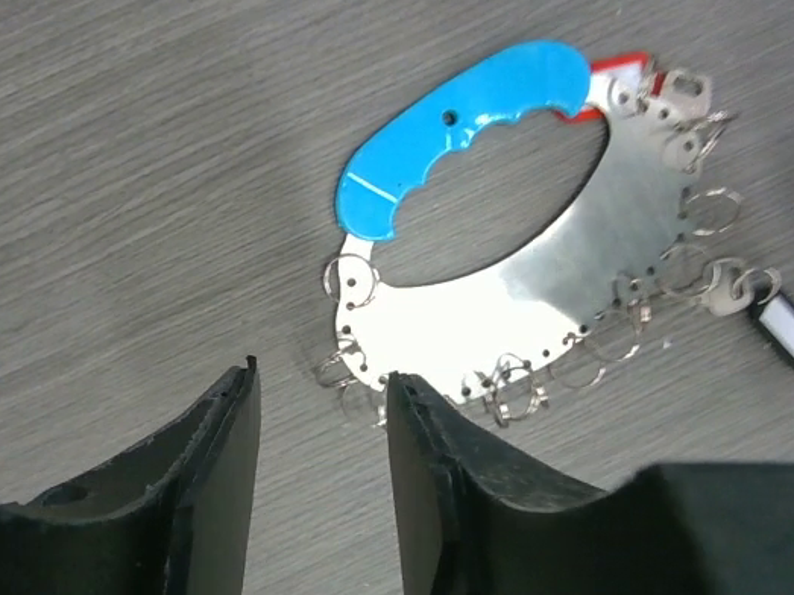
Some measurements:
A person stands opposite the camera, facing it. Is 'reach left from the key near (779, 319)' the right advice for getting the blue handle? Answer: no
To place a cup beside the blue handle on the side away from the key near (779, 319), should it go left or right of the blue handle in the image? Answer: left
